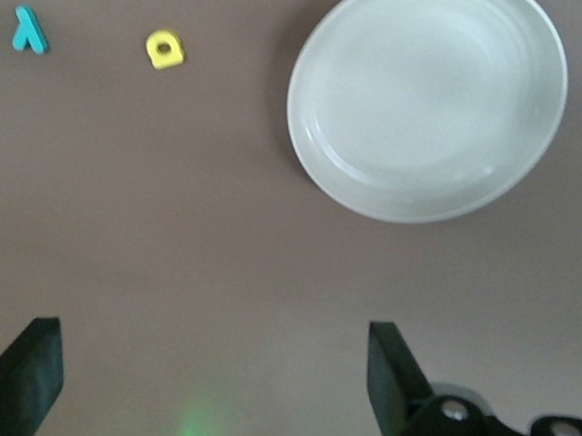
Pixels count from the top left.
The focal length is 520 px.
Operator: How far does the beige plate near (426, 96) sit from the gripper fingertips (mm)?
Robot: Right now, the beige plate near (426, 96) is 286 mm from the gripper tips.
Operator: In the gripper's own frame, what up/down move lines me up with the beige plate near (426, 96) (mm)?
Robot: The up/down offset of the beige plate near (426, 96) from the tool axis, in the end effector's frame, is 68 mm up.
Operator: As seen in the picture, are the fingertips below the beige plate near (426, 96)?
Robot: Yes.
